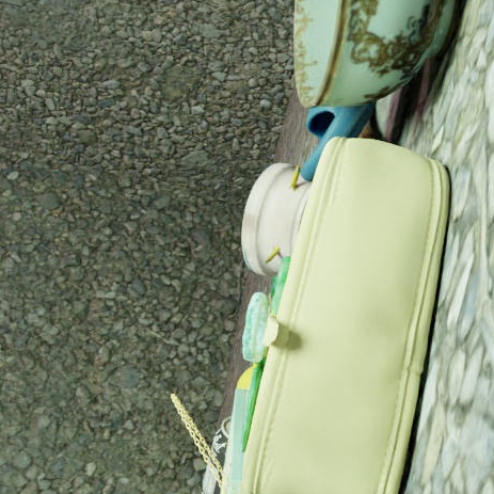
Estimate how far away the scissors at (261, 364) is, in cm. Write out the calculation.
Opposite edges: (286, 257), (241, 444)
Actual span across the line of sight ≈ 11.8 cm
Span in pixels = √((286 − 241)² + (444 − 257)²) = 192 px
Focal length ≈ 980 px
Depth = focal length × actual span ÷ span in pixels = 980 × 11.8 ÷ 192 = 60.2 cm
